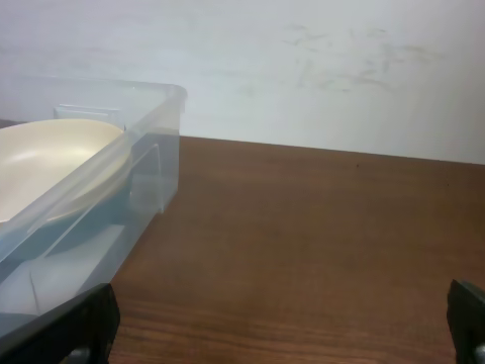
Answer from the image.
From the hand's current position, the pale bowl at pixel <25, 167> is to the left.
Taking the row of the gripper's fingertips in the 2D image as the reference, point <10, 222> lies above it.
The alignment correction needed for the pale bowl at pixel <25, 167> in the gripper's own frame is 0.308 m left and 0.079 m down.
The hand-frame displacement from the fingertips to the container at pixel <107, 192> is 0.141 m left, 0.051 m down and 0.171 m forward.
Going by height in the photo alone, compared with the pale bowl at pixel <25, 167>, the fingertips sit lower.
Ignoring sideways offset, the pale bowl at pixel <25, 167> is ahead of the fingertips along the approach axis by 0.295 m.
